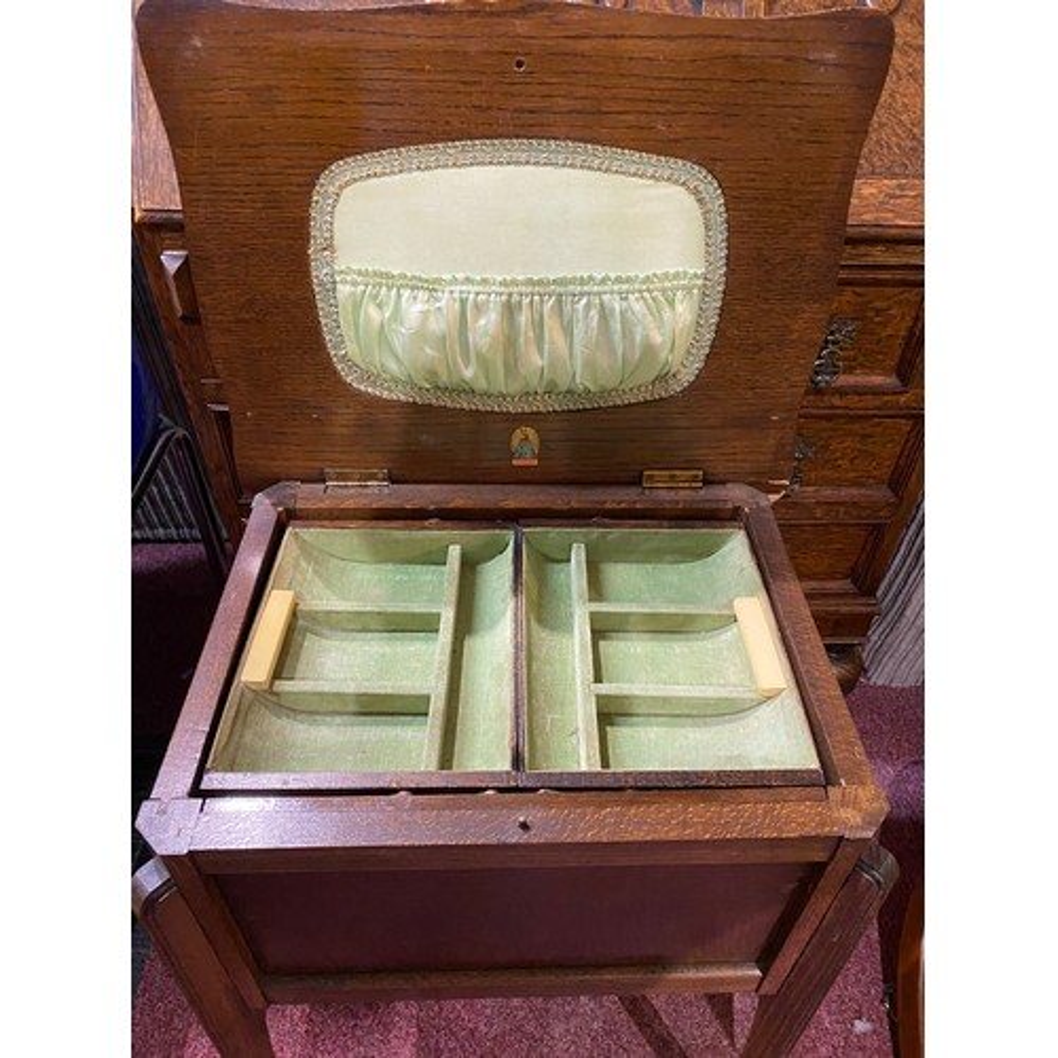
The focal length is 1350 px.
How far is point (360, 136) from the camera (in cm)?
74.2
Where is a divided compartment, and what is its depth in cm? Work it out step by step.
Pixel: (377, 657)
Edges: (219, 731), (513, 595)
Span in pixels = √((513 − 219)² + (731 − 595)²) = 324 px
Physical span ≈ 20.4 cm
Distance from the camera = focal length × physical span ÷ span in pixels = 1350 × 20.4 ÷ 324 = 85.0 cm
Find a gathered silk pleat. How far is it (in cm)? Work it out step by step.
Pixel: (519, 331)
Edges: (341, 326), (692, 331)
Span in pixels = √((692 − 341)² + (331 − 326)²) = 351 px
Physical span ≈ 21.0 cm
Distance from the camera = focal length × physical span ÷ span in pixels = 1350 × 21.0 ÷ 351 = 80.8 cm
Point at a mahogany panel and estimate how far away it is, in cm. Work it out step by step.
Pixel: (517, 915)
Edges: (238, 919), (796, 910)
Span in pixels = √((796 − 238)² + (919 − 910)²) = 558 px
Physical span ≈ 31.5 cm
Distance from the camera = focal length × physical span ÷ span in pixels = 1350 × 31.5 ÷ 558 = 76.2 cm
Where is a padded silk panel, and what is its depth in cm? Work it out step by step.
Pixel: (517, 271)
Edges: (314, 271), (720, 276)
Span in pixels = √((720 − 314)² + (276 − 271)²) = 406 px
Physical span ≈ 23.8 cm
Distance from the camera = focal length × physical span ÷ span in pixels = 1350 × 23.8 ÷ 406 = 79.1 cm
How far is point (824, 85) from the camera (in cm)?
72.7
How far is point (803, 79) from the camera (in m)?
0.73
